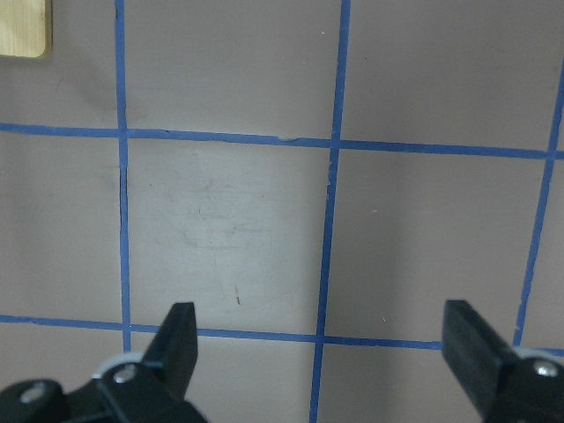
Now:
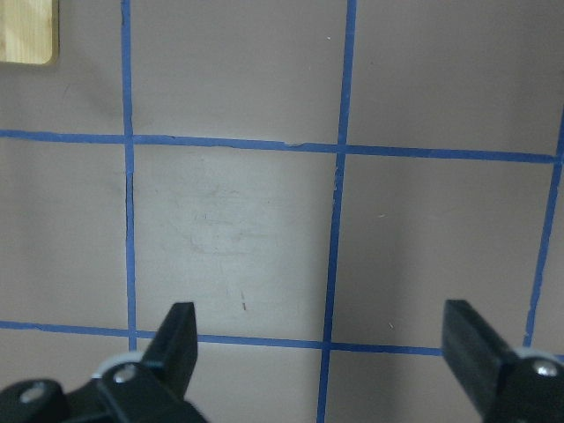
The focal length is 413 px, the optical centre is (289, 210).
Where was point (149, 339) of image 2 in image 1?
[143, 334]
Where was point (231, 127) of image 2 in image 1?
[225, 121]
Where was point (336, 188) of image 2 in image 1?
[329, 182]
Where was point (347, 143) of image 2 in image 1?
[341, 138]
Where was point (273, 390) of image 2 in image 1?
[267, 384]
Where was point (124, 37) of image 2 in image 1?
[118, 30]
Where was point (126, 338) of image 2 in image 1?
[120, 332]
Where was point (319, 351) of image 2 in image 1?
[312, 344]
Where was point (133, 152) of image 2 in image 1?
[127, 146]
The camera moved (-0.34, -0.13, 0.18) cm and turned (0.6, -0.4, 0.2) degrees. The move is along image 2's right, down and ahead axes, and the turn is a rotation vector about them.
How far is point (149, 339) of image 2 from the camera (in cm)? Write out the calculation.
Match in image 1: (143, 334)
Lens distortion: small
Corrected for the turn = (143, 334) rotated by (-0.6, 0.4, -0.2) degrees = (146, 339)
Parallax in x = 146 - 149 = -3 px, too small to triangulate
Estimated depth: about 50.9 cm
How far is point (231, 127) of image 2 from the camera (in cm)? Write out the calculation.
Match in image 1: (225, 121)
Lens distortion: small
Corrected for the turn = (225, 121) rotated by (-0.6, 0.4, -0.2) degrees = (228, 126)
Parallax in x = 228 - 231 = -3 px, too small to triangulate
Estimated depth: about 45.8 cm
